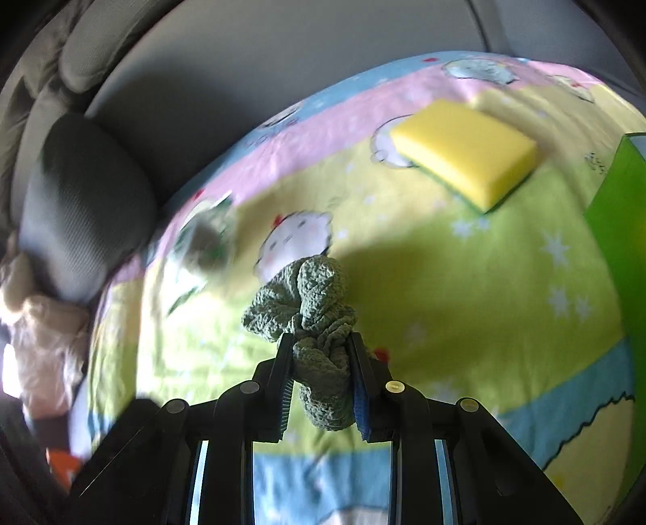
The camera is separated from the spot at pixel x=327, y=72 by 31.1 cm.
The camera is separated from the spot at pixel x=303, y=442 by 13.0 cm.
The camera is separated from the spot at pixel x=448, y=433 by 6.3 cm.
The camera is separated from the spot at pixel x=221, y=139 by 39.1 cm.
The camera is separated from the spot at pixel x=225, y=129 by 37.6 cm.
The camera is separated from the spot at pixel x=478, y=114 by 12.4 cm.
